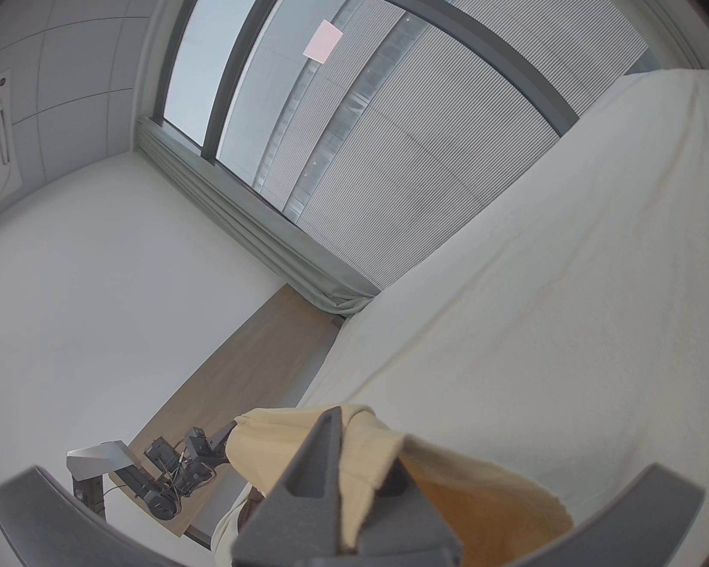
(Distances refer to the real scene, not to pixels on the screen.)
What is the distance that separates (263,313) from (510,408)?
4.051 feet

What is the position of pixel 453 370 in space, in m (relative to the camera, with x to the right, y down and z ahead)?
(0.184, 0.159, 0.381)

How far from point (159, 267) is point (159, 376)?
65.0 centimetres

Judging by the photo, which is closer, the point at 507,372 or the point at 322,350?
the point at 507,372

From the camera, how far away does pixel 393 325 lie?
0.779 meters

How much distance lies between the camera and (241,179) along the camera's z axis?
1.367 m

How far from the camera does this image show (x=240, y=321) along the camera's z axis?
1154mm

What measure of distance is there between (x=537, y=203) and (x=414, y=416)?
0.623m

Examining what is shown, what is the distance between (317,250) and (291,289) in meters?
0.320

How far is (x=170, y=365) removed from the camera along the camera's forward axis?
2.712ft

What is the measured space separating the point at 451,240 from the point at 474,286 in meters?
0.481

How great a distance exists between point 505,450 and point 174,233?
1808mm

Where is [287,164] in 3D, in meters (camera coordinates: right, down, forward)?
(-0.389, -0.702, 1.205)

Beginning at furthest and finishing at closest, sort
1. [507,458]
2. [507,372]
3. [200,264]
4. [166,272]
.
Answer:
[200,264]
[166,272]
[507,372]
[507,458]

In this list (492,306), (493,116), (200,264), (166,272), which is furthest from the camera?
(200,264)

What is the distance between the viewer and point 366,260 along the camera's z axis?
134.5 cm

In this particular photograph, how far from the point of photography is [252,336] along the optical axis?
1113mm

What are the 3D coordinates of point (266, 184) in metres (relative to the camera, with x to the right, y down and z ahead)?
(-0.560, -0.642, 1.320)

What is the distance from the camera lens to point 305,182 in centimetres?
122.9

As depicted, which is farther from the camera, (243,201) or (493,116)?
(243,201)

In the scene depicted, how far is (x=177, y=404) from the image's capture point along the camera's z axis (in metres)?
0.734

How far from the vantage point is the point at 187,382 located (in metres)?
0.812
